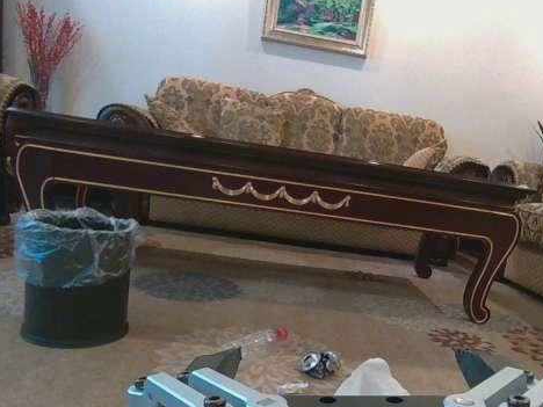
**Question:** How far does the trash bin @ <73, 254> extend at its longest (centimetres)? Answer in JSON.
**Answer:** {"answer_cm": 33}

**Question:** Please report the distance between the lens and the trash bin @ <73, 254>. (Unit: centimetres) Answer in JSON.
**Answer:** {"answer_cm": 94}

